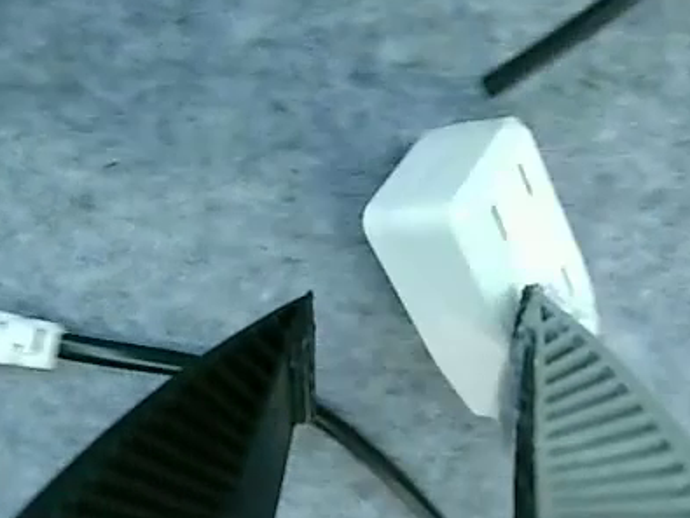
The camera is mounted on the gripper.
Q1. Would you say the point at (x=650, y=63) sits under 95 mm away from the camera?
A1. No.

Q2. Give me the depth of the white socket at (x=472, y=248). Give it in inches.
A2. Roughly 4.7 in.

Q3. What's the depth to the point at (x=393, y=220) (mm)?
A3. Close to 123 mm.

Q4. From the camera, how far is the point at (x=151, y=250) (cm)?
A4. The camera is 15.4 cm from the point at (x=151, y=250).

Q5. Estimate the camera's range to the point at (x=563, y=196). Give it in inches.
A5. Estimated at 5.8 in.

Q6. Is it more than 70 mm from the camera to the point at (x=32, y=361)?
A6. Yes.

